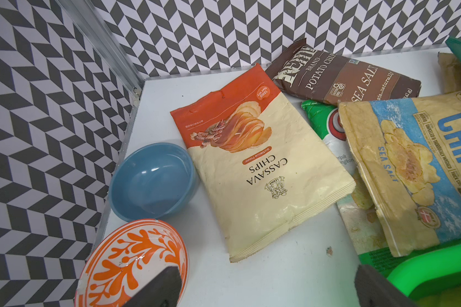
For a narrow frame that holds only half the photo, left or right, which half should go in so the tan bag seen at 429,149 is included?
right
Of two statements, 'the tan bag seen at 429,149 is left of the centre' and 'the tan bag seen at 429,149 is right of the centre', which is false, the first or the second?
the first
